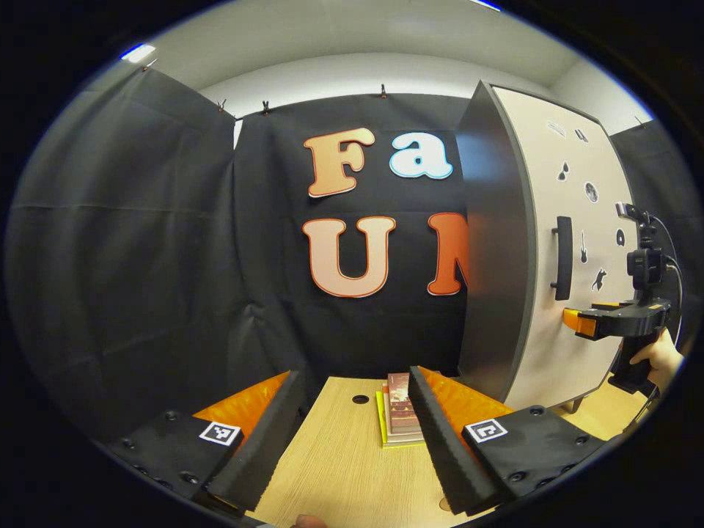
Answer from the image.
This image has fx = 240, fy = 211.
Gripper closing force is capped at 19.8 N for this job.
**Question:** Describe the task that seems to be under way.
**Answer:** Someone seems to be using hand-held grippers near a cabinet and a desk, perhaps to open the door or move the books.

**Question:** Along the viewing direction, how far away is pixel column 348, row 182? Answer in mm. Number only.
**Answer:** 211

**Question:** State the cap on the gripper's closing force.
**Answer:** The gripper's closing force is capped at 19.8 N.

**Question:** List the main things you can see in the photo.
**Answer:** Cabinet, books, desk, wall letters, black curtains, grippers

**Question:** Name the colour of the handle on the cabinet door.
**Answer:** Black

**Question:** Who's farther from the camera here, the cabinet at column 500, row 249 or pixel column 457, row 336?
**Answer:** pixel column 457, row 336

